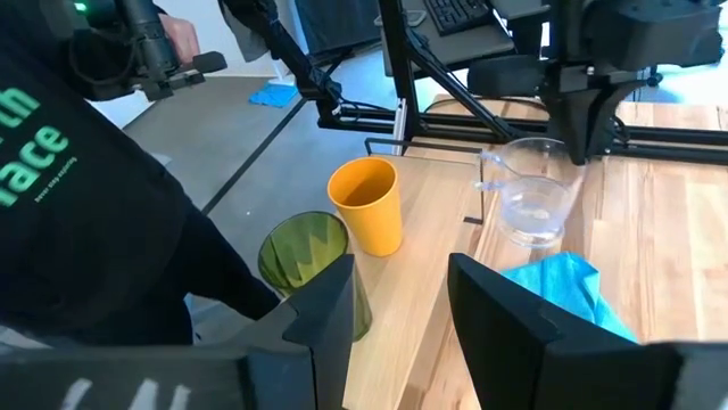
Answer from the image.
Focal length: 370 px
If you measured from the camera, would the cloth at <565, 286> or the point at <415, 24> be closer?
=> the cloth at <565, 286>
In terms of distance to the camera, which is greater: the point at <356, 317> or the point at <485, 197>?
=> the point at <485, 197>
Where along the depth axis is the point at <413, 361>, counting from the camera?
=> ~0.414 m
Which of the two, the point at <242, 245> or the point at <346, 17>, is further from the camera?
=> the point at <346, 17>
